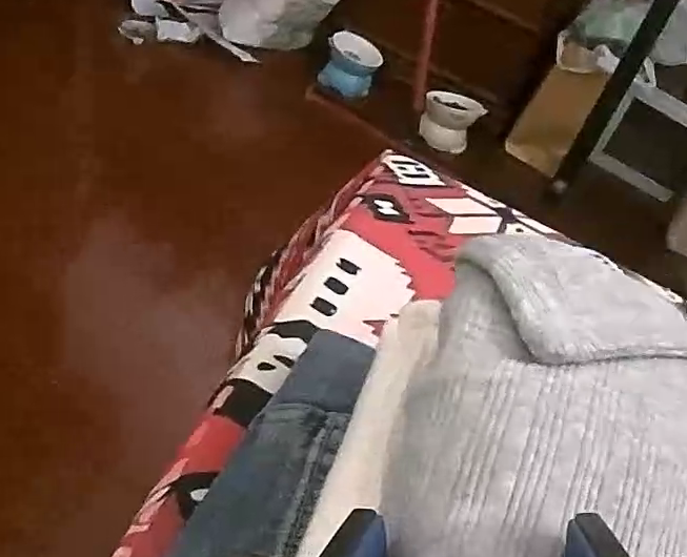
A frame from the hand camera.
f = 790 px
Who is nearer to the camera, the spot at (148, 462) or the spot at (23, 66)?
the spot at (148, 462)

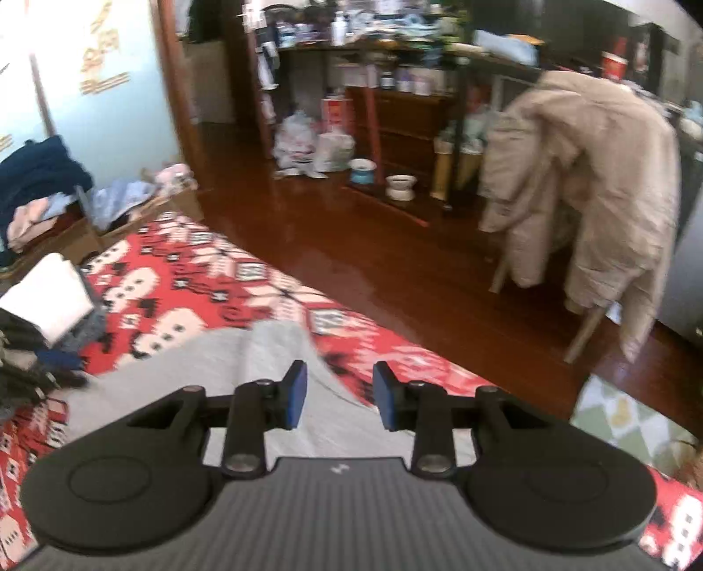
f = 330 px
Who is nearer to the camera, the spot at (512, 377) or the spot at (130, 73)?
the spot at (512, 377)

